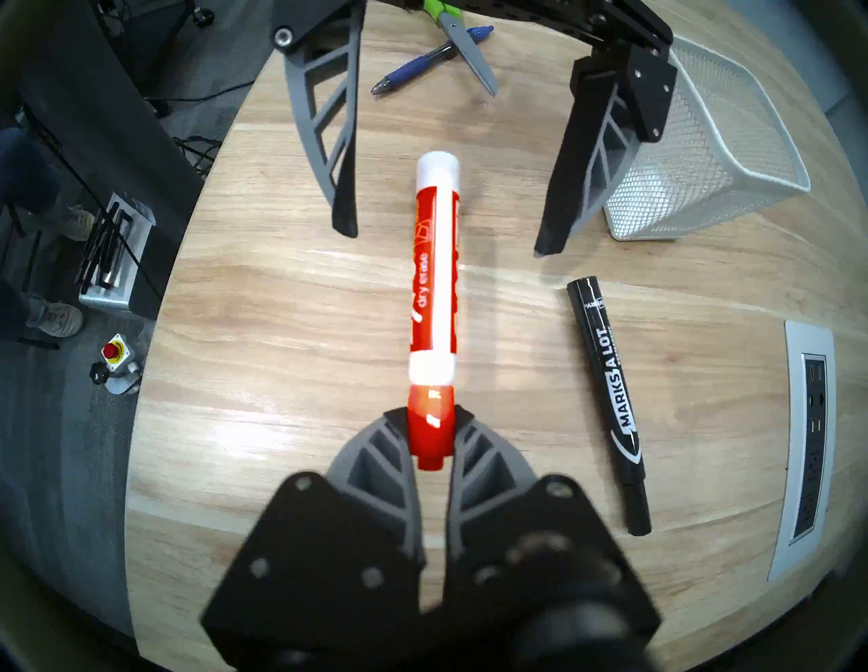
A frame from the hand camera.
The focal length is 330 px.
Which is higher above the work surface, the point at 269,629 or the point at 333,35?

It's the point at 269,629.

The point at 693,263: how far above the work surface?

Its height is 0.0 cm.

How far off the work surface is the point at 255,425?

It's 0.0 cm up.

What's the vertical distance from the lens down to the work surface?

The camera is at 19.6 cm.

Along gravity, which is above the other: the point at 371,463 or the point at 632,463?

The point at 371,463 is higher.

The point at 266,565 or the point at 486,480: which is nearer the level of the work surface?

The point at 486,480 is lower.

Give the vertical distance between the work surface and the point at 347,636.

Its height is 14.9 cm.

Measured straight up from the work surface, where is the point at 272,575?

It's 13.7 cm up.

